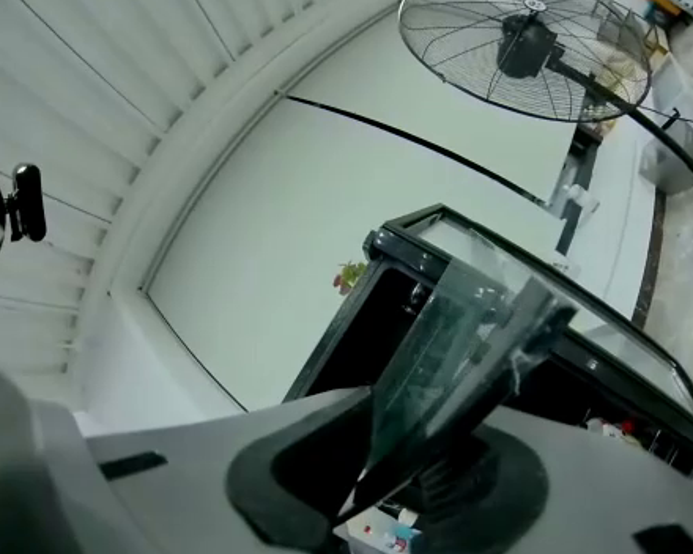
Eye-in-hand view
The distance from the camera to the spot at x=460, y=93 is 1.17m.
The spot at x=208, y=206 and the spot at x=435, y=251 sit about 1.64m from each other.
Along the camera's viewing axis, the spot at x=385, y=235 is 0.37m out.
